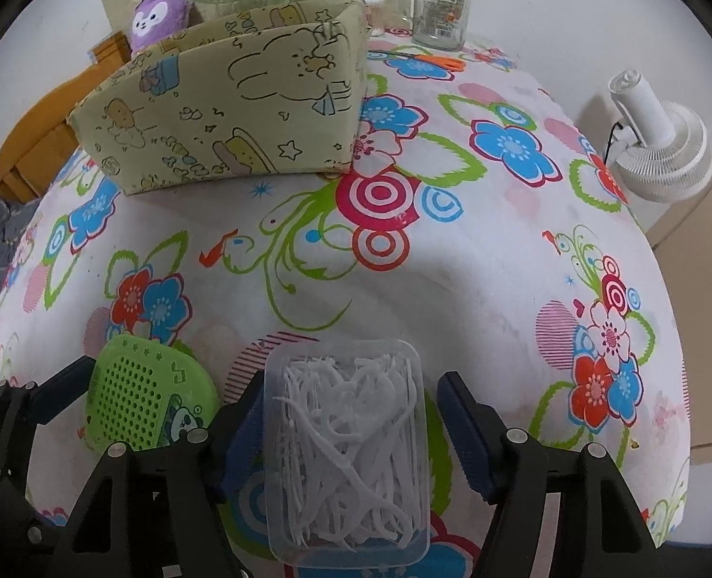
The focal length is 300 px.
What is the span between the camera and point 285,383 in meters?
0.11

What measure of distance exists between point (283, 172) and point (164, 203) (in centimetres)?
9.6

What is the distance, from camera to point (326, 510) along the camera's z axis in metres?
0.09

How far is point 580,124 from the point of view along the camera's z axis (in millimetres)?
489

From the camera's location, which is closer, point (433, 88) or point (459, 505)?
point (459, 505)

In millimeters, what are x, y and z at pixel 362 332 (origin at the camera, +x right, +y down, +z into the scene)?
(3, 19, 131)

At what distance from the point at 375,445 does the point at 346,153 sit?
0.15 meters

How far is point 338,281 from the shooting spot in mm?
143

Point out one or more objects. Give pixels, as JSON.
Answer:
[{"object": "clear floss-pick box", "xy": [350, 446]}]

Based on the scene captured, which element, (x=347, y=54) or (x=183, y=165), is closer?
(x=347, y=54)

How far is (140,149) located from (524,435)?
248mm

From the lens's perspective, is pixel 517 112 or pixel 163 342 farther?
pixel 517 112

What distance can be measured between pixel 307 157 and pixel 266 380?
0.407 ft

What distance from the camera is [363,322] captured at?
13.3 cm

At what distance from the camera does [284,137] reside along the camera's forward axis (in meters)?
0.14

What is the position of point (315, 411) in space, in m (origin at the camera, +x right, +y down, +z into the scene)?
(-0.016, 0.046, 0.104)

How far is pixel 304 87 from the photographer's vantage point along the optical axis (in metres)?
0.12

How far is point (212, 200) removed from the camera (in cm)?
17.3
